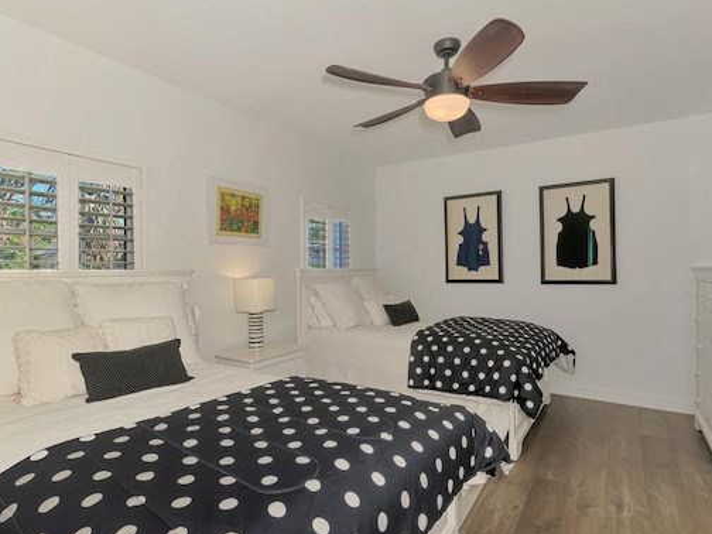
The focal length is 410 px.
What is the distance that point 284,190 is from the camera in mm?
3877

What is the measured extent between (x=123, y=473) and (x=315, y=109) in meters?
2.94

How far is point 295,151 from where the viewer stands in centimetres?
400

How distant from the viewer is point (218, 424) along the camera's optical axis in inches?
55.3

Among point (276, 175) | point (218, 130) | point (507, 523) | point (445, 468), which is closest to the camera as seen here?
point (445, 468)

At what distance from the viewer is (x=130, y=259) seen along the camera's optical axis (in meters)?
2.62

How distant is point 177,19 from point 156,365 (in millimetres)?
1765

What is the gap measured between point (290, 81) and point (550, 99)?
5.49 feet

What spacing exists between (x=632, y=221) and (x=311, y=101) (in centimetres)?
307

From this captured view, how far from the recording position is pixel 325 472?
43.0 inches

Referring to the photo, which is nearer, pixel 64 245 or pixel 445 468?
pixel 445 468

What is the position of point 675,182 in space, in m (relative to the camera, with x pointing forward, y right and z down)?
(3.63, 2.79, -0.73)

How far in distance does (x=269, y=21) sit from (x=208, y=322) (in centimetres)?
206

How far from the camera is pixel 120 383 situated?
1.75 meters

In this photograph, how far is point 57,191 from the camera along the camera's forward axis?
227 cm

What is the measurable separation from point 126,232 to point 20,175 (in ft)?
2.01

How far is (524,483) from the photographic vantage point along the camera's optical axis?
2394mm

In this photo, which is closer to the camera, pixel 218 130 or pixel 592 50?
pixel 592 50

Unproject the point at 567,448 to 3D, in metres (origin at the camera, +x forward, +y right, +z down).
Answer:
(2.84, 1.47, 1.26)

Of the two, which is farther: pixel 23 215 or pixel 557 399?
pixel 557 399

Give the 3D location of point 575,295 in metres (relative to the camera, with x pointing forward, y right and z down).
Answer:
(4.03, 2.15, 0.29)

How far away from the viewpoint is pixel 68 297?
206 cm

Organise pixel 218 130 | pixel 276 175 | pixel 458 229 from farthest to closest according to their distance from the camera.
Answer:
pixel 458 229
pixel 276 175
pixel 218 130
